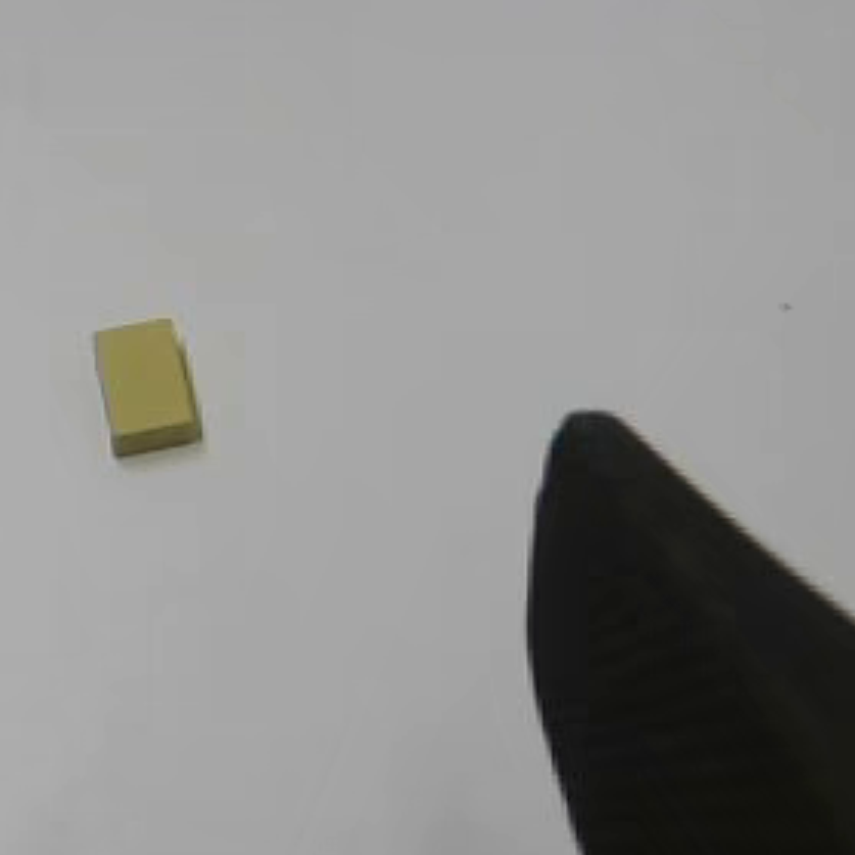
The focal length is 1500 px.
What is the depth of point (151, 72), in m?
0.454
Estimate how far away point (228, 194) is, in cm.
42.6
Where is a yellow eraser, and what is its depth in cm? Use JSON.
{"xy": [139, 360], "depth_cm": 38.0}
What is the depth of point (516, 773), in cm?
33.0
